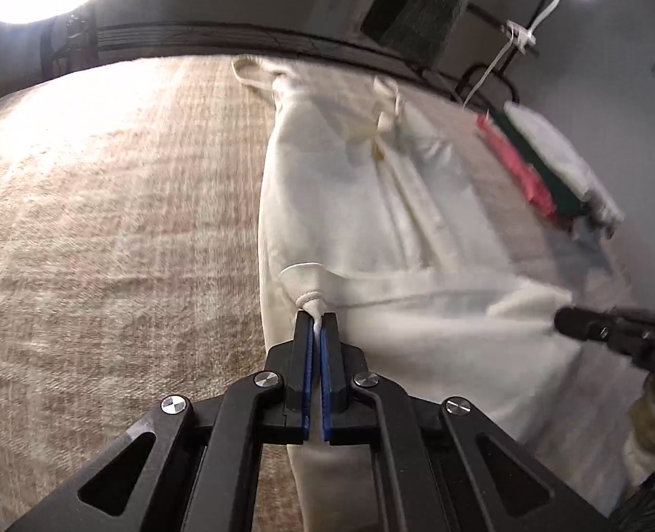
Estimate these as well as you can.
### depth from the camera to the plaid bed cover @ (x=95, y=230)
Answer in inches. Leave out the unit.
5.4

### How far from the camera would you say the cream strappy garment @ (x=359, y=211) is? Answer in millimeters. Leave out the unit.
198

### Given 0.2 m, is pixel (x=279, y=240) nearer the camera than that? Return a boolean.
true

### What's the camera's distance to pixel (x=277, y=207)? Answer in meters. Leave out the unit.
0.169

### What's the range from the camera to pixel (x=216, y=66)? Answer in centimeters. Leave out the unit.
27.9

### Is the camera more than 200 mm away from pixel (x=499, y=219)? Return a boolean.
true

